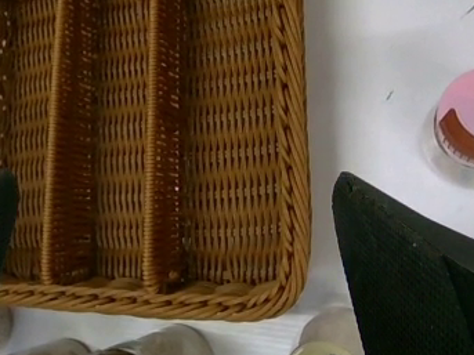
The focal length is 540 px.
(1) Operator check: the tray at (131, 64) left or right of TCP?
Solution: Left.
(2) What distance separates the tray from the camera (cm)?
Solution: 45.8 centimeters.
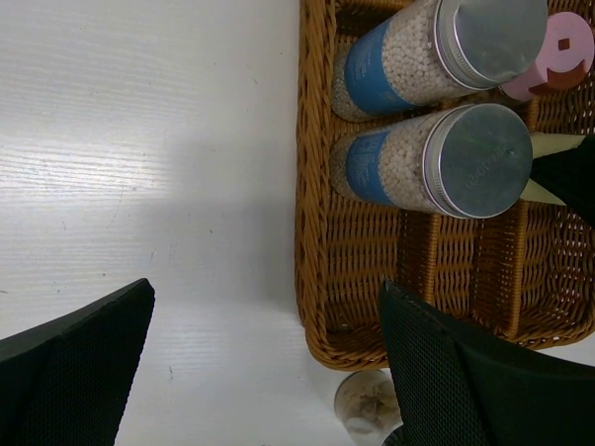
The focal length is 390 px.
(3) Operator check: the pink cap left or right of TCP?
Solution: Right.
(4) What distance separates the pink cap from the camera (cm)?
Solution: 24.4 centimeters.
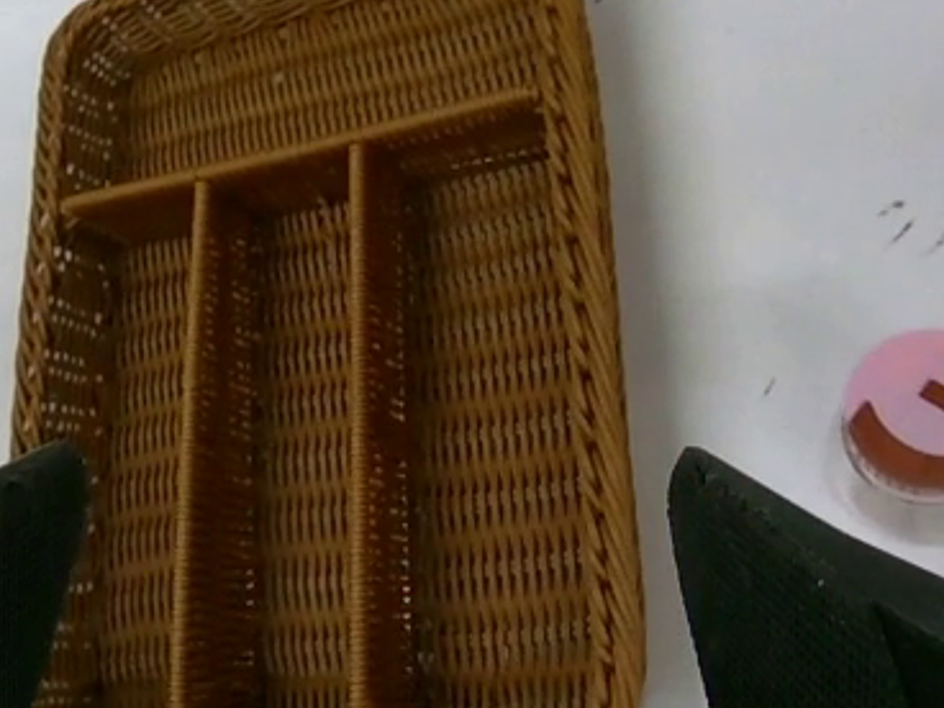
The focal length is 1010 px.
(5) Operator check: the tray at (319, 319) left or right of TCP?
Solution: Left.
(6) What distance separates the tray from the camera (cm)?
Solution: 49.4 centimeters.
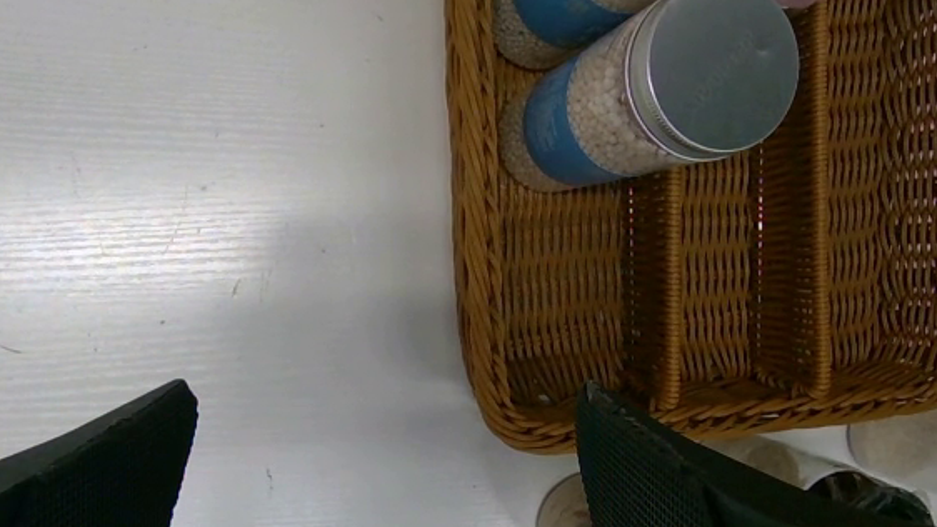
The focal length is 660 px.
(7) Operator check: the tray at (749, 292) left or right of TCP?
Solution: Right.
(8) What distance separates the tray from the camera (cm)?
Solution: 39.2 centimeters.
